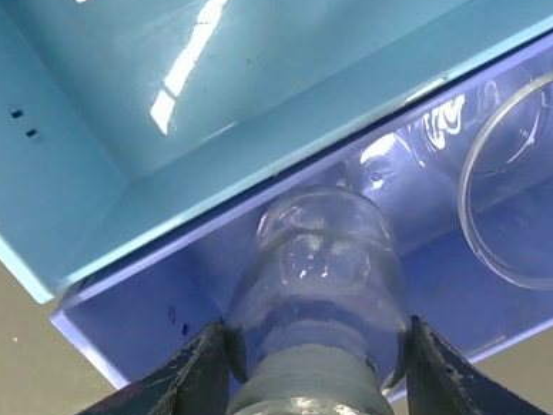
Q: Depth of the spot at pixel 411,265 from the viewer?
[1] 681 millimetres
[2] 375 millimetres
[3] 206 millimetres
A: 3
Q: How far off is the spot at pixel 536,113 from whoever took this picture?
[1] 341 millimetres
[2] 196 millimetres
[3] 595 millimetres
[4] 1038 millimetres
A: 2
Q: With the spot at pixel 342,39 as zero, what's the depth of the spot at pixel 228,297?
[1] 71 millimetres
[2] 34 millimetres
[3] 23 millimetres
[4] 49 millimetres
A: 2
